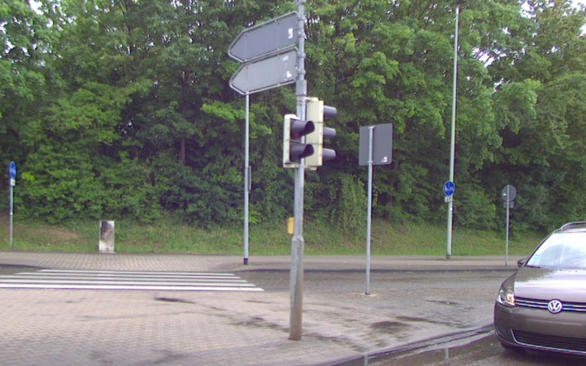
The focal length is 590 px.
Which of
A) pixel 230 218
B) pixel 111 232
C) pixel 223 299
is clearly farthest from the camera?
pixel 230 218

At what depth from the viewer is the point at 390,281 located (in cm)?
1545

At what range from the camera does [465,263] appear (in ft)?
73.7

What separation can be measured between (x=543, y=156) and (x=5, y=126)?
2715 cm

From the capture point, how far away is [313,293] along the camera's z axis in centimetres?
1154

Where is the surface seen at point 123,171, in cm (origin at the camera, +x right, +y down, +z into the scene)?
(-711, -49, 2434)

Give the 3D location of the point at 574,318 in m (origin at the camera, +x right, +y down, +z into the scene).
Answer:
(2.98, 1.41, 6.71)

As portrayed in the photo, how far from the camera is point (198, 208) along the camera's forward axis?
2508cm

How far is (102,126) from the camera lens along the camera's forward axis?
27241 mm

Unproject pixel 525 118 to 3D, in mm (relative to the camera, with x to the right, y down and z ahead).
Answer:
(12054, -3208, 33398)

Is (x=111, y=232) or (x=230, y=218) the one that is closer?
(x=111, y=232)

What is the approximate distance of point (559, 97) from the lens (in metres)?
31.6

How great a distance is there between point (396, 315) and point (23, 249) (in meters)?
15.0

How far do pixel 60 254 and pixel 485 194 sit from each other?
24582 mm

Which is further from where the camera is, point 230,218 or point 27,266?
point 230,218

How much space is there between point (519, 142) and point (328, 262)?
21896 mm

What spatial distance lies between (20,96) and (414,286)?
17.6 metres

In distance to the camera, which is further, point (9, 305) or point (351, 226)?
point (351, 226)

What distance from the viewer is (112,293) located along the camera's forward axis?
10.4 m

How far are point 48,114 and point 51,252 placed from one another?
22.0 ft

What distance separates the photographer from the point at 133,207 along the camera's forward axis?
24.2m

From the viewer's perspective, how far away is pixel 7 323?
23.3 feet

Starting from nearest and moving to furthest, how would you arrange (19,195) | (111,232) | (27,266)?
(27,266) < (111,232) < (19,195)
